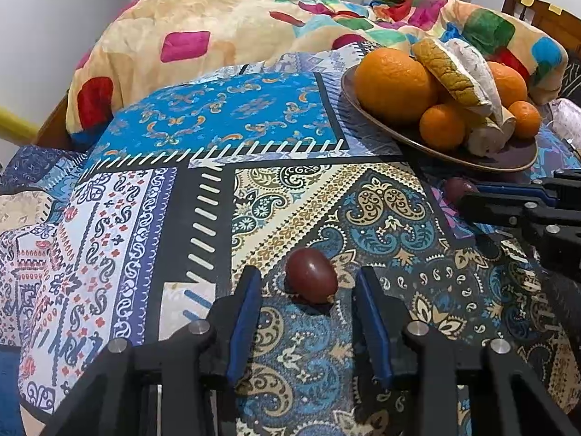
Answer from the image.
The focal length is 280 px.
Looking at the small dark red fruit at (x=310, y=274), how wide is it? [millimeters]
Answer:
25 millimeters
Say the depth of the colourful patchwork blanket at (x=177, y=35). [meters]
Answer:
0.427 meters
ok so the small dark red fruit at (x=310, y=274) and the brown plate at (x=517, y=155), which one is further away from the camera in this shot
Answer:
the brown plate
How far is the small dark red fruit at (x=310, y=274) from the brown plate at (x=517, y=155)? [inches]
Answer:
8.0 inches
